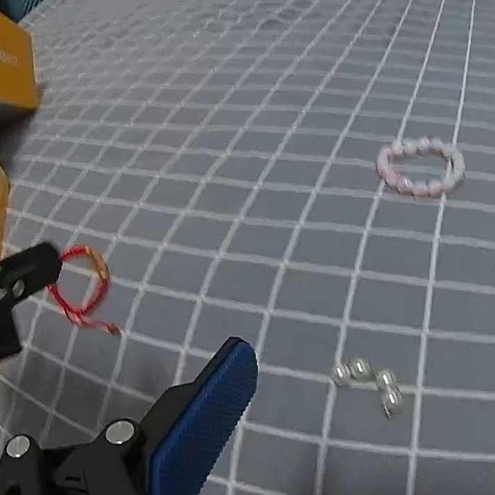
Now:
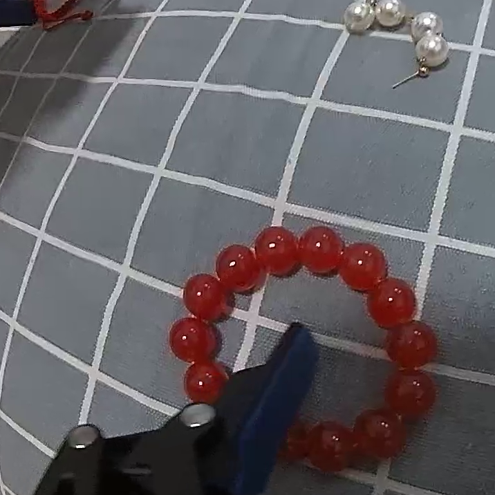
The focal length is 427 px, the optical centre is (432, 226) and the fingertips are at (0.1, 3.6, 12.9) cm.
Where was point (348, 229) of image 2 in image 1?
out of view
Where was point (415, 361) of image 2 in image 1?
out of view
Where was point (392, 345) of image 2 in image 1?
out of view
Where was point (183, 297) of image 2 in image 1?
out of view
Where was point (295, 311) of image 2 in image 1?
out of view
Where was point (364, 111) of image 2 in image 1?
[358, 446]
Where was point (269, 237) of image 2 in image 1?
out of view
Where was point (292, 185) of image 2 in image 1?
[323, 491]
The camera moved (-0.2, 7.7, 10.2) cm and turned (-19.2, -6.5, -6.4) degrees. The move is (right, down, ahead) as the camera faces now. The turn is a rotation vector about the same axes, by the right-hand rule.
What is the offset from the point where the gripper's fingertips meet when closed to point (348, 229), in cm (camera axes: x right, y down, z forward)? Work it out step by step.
Same point in image 1: out of view, so can't triangulate
Estimated depth ≈ 12.3 cm
Right of the camera = (x - centre x) * depth / focal length = (348 - 432) * 12.3 / 427 = -2.4 cm
Down from the camera = (y - centre y) * depth / focal length = (229 - 226) * 12.3 / 427 = 0.1 cm
Offset = (right, down, depth) - fingertips = (-2.4, 0.1, 12.3) - (0.1, 3.6, 12.9) = (-2.5, -3.5, -0.6) cm
Between the fingers? no
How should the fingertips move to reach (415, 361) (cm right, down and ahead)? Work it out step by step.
Same point in image 1: out of view, so can't triangulate
Estimated depth ≈ 10.8 cm
Right of the camera = (x - centre x) * depth / focal length = (415 - 432) * 10.8 / 427 = -0.4 cm
Down from the camera = (y - centre y) * depth / focal length = (361 - 226) * 10.8 / 427 = 3.4 cm
Offset = (right, down, depth) - fingertips = (-0.4, 3.4, 10.8) - (0.1, 3.6, 12.9) = (-0.5, -0.2, -2.1) cm
Between the fingers? yes
